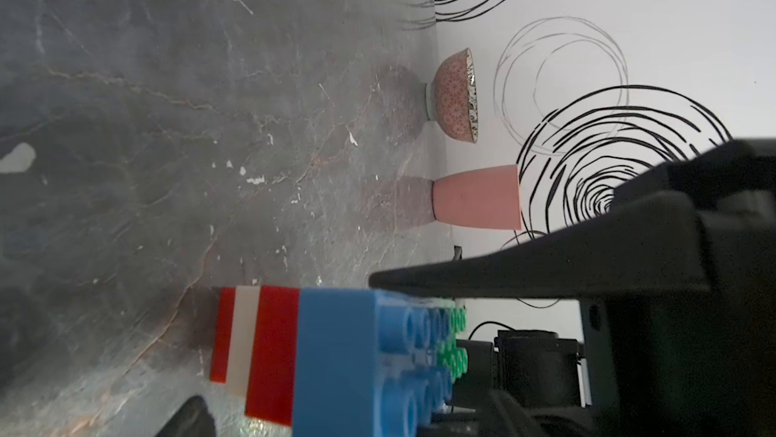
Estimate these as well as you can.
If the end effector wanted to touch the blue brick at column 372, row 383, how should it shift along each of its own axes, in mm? 6mm right; 13mm up; 5mm back.
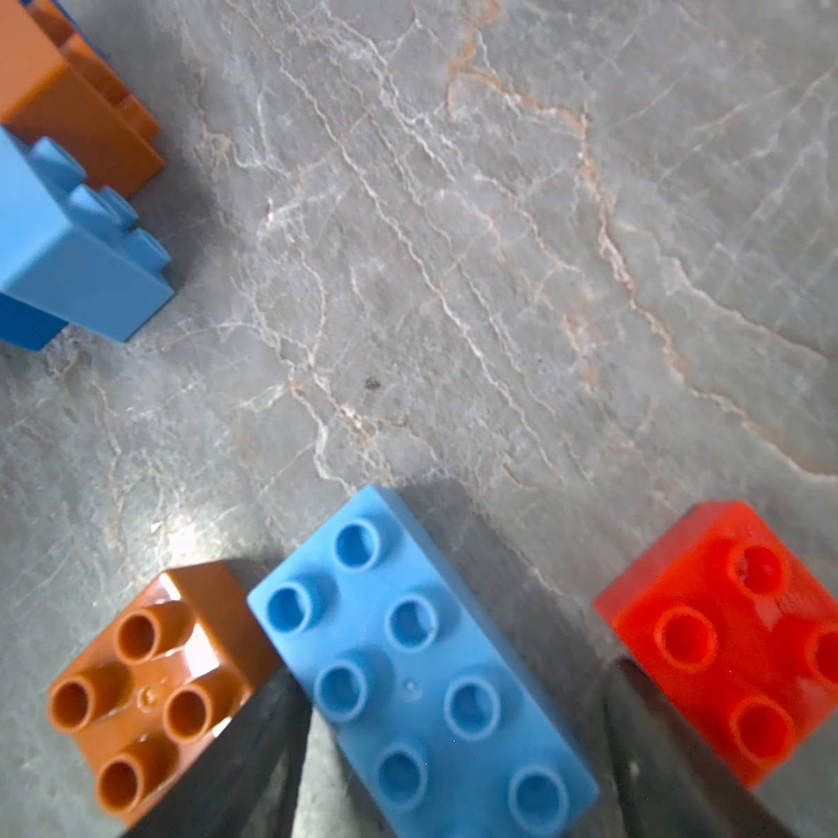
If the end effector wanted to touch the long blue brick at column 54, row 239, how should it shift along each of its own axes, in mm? 81mm left; 76mm up; 36mm forward.
